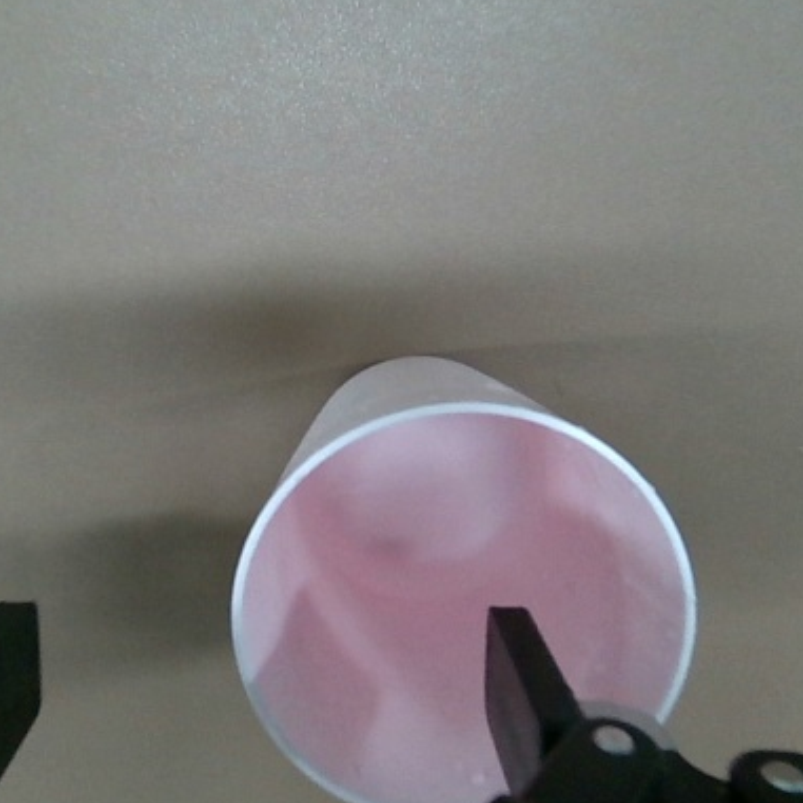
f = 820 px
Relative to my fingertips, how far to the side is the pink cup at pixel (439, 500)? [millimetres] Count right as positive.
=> 42
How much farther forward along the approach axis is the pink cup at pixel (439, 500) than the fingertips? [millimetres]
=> 49
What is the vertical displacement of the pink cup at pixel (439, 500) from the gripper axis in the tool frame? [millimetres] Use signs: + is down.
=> -11
